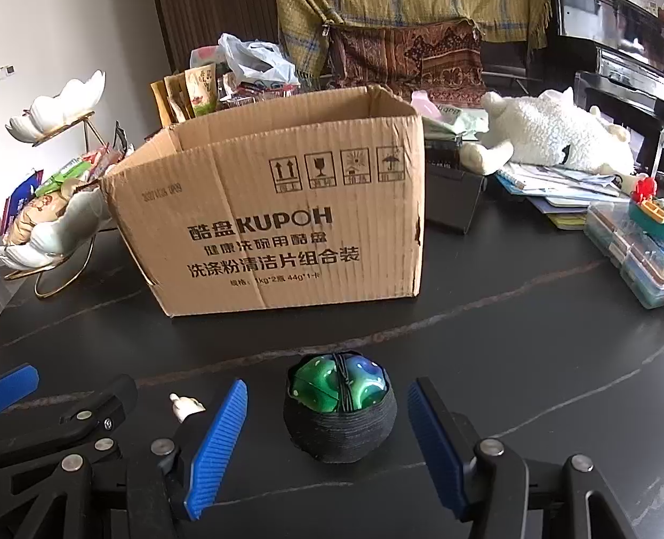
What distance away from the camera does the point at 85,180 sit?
35.4 cm

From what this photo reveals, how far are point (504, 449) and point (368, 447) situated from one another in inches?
3.83

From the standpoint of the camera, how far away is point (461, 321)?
0.797 ft

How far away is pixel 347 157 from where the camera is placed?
188 mm

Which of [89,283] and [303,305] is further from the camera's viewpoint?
[89,283]

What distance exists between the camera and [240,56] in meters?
1.206

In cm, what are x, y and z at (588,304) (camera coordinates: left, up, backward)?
(-23.5, -2.6, -23.2)

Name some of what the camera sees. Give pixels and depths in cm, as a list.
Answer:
- black case [453,198]: 34.6 cm
- plush toy [554,131]: 34.1 cm

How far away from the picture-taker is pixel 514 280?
270 millimetres

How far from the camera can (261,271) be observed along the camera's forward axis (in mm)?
248

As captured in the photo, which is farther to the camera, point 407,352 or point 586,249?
point 586,249

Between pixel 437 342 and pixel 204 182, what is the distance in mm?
199

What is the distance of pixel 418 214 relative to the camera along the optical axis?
8.56 inches

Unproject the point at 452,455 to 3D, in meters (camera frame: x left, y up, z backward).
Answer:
(-0.031, -0.047, -0.070)

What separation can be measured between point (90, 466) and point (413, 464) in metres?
0.168

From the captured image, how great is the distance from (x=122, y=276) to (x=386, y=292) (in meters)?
0.330

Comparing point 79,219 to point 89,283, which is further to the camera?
point 89,283

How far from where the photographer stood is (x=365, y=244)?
231 mm
